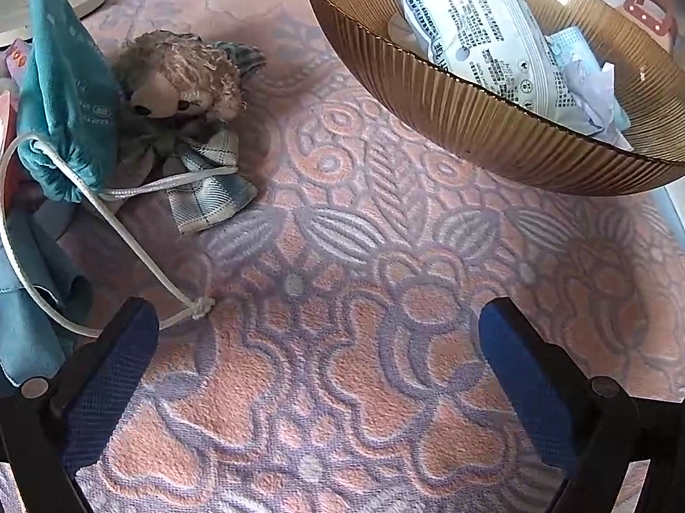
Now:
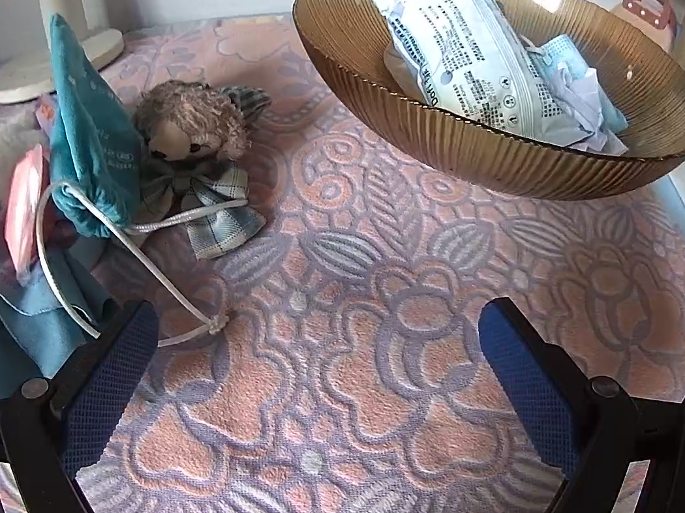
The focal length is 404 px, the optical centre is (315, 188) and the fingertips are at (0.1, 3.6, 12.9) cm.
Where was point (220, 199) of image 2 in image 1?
[208, 164]
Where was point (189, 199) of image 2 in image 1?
[172, 163]
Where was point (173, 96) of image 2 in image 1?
[163, 45]
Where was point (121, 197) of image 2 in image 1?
[97, 156]
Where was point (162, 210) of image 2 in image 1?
[142, 173]
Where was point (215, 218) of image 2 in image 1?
[201, 186]
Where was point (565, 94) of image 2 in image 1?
[580, 86]
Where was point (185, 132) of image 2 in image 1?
[175, 87]
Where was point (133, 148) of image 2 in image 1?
[111, 102]
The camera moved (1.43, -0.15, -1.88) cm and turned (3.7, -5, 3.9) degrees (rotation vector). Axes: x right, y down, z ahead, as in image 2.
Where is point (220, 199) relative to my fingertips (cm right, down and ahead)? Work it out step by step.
Match in image 1: (208, 164)
Lens distortion: small
Without the rotation = (208, 164) rotated by (-3.7, 5, -3.9) degrees = (245, 196)
Disparity in x = 245 − 220 = 25 px
Pixels from centre = 245 − 315 = -70 px
Depth = (focal length × move right − pixels from centre × move ahead) / disparity = (404 × 1.43 − (-70) × (-1.88)) / 25 = (577.72 − 131.6) / 25 = 446.12 / 25 = 17.8 cm
Right of the camera = (x − centre x) × depth / focal length = (220 − 315) × 17.8 / 404 = -4.2 cm
Down from the camera = (y − centre y) × depth / focal length = (199 − 188) × 17.8 / 404 = 0.5 cm
From the fingertips = (right, down, depth) − fingertips = (-4.2, 0.5, 17.8) − (0.1, 3.6, 12.9) = (-4.3, -3.1, 4.9) cm
Between the fingers? no
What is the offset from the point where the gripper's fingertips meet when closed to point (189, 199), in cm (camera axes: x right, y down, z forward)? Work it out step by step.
Match in image 1: (172, 163)
Lens distortion: small
Without the rotation = (172, 163) rotated by (-3.7, 5, -3.9) degrees = (210, 198)
Disparity in x = 210 − 189 = 21 px
Pixels from centre = 210 − 315 = -105 px
Depth = (focal length × move right − pixels from centre × move ahead) / disparity = (404 × 1.43 − (-105) × (-1.88)) / 21 = (577.72 − 197.4) / 21 = 380.32 / 21 = 18.1 cm
Right of the camera ≈ -5.9 cm
Down from the camera ≈ 0.5 cm
From the fingertips = (right, down, depth) − fingertips = (-5.9, 0.5, 18.1) − (0.1, 3.6, 12.9) = (-6.0, -3.1, 5.2) cm
Between the fingers? no
